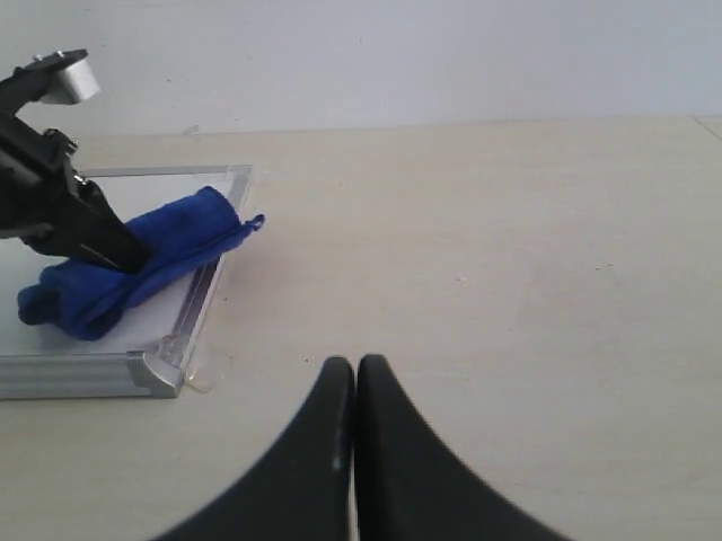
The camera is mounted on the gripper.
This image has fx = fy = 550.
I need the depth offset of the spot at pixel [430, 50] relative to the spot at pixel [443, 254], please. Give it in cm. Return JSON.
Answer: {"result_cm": 17.1}
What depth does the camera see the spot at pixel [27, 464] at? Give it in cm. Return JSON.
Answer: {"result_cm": 30.9}
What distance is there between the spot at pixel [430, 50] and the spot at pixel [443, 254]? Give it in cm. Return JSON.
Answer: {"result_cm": 28.3}
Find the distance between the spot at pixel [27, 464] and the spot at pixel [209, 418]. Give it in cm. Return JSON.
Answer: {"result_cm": 9.8}
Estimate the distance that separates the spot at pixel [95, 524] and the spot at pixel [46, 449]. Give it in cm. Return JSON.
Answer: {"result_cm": 6.4}
